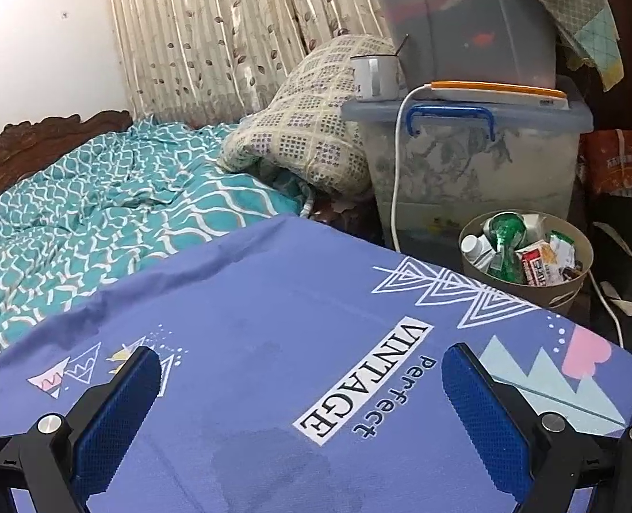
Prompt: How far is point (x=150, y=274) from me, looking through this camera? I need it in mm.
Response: 550 mm

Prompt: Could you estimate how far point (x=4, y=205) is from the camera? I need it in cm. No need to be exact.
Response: 134 cm

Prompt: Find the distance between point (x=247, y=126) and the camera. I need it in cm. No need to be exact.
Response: 80 cm

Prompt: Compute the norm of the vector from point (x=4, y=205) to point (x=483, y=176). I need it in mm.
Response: 2115 mm

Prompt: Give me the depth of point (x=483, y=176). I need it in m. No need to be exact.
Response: 0.54 m

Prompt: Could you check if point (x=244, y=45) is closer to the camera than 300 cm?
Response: yes

